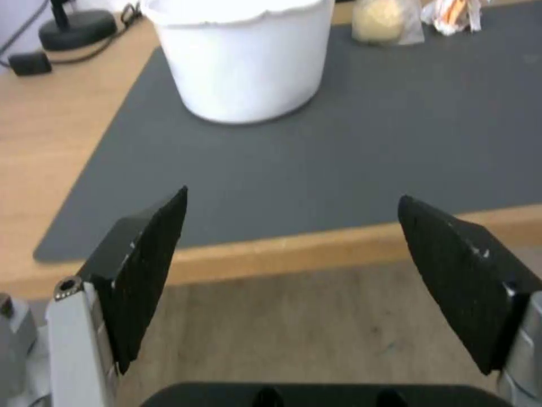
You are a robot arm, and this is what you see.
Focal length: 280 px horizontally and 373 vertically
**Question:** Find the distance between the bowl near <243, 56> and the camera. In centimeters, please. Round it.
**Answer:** 26 cm

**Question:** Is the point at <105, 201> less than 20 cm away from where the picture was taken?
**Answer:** Nope

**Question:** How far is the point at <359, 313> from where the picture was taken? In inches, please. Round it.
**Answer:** 43 in

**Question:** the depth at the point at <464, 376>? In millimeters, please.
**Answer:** 926 mm

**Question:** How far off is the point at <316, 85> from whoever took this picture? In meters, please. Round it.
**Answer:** 0.34 m

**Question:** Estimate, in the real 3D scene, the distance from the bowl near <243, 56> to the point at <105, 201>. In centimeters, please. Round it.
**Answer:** 16 cm

